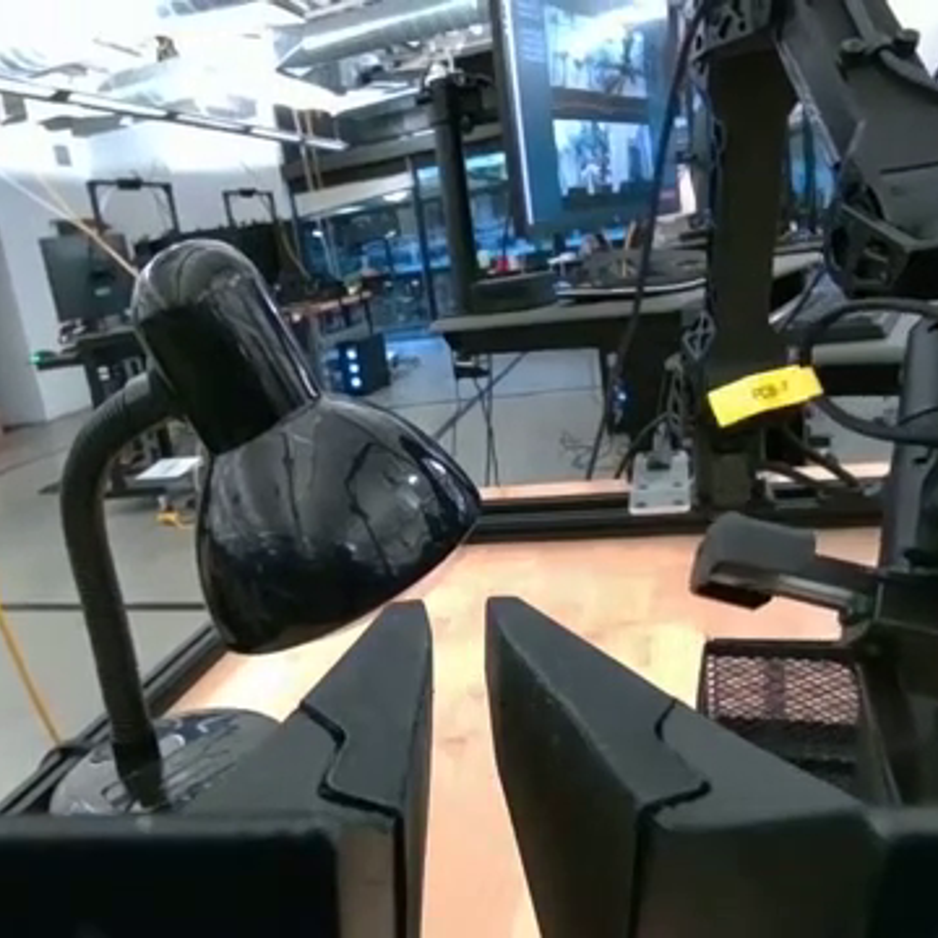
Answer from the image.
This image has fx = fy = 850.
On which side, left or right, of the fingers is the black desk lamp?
Left.
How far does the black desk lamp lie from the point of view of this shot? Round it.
Approx. 0.34m.
